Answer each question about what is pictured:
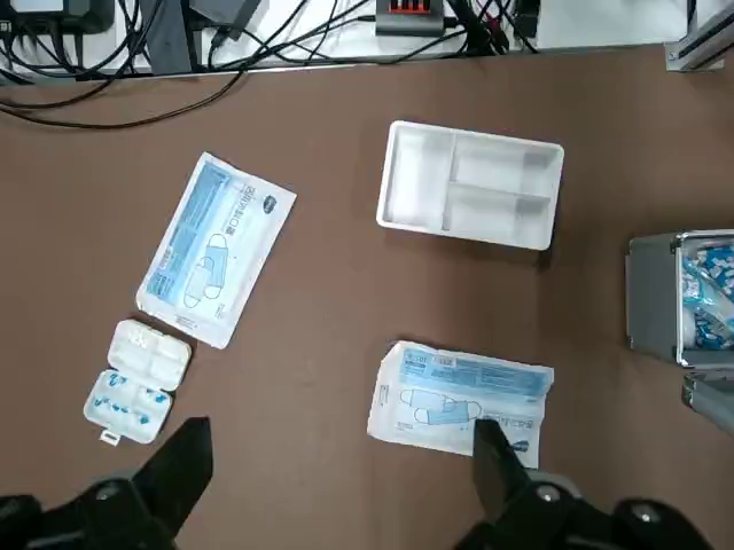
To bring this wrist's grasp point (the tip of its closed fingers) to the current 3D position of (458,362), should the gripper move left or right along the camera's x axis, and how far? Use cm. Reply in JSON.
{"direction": "right", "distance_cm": 13.2}

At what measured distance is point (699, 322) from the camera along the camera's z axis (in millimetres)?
588

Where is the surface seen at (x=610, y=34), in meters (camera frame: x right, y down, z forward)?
(0.344, -0.351, 0.627)

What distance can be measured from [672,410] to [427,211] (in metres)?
0.45

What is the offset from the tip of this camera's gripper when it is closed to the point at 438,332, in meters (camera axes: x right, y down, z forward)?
(0.107, 0.022, 0.475)

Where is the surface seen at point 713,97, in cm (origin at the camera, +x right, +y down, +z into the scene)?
(48.3, -25.7, 61.8)

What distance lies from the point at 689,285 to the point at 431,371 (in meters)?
0.36

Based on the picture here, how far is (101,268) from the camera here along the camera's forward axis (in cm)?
64.2

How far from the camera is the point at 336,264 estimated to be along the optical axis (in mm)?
634

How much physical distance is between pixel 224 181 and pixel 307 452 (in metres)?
0.41

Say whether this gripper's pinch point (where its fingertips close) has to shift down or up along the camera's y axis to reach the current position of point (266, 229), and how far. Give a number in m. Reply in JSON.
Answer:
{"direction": "up", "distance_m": 0.124}

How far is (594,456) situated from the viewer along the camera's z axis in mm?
628

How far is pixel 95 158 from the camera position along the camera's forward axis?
641 mm

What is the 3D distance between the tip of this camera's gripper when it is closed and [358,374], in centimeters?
48.6

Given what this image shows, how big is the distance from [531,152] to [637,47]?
220 mm

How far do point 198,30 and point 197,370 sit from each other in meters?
0.49

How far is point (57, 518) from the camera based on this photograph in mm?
96

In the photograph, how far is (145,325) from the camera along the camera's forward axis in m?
0.63

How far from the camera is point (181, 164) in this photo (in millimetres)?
638

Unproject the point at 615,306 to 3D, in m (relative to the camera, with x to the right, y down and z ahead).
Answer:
(0.348, 0.036, 0.624)

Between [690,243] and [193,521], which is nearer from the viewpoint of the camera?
[690,243]

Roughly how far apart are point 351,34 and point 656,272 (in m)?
0.52

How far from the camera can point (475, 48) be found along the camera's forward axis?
625 mm
